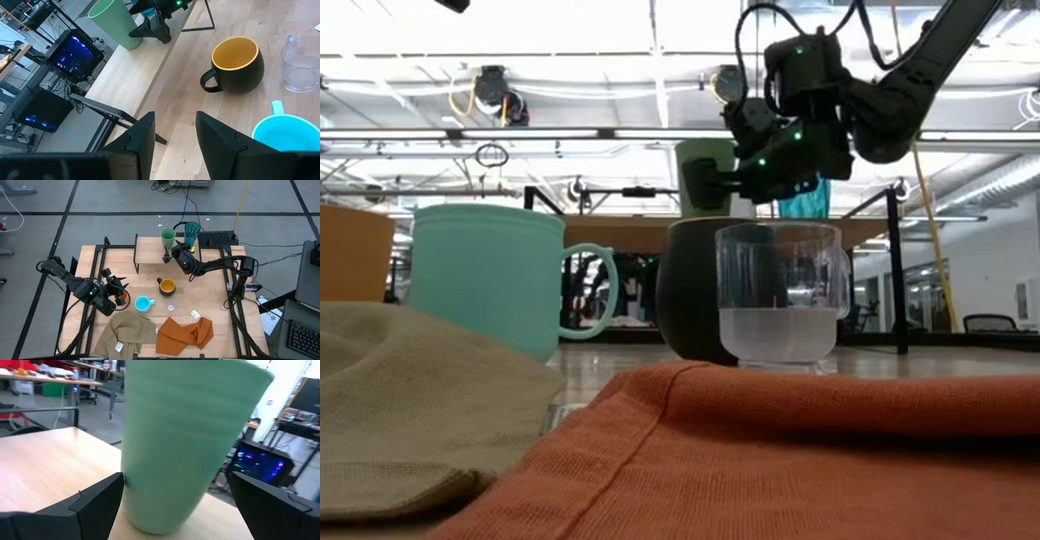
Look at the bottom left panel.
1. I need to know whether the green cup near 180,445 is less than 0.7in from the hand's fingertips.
nope
